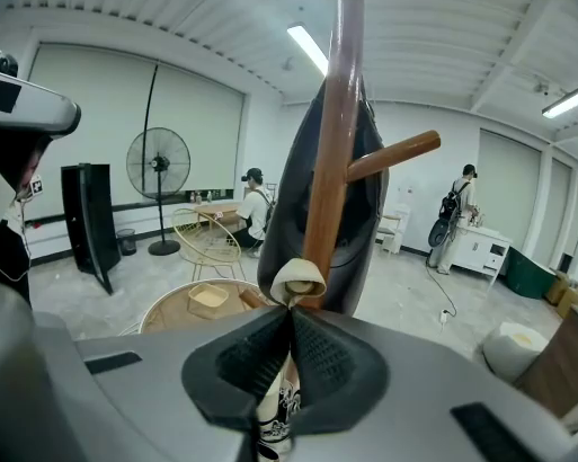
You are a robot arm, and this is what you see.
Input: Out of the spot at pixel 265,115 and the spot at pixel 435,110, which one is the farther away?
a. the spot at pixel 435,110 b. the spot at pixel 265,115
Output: b.
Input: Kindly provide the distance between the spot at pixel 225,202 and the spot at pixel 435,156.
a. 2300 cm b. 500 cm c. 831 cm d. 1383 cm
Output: b.
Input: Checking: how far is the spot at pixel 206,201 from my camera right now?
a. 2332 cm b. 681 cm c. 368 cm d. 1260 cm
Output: c.
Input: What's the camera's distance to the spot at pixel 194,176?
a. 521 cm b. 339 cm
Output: b.
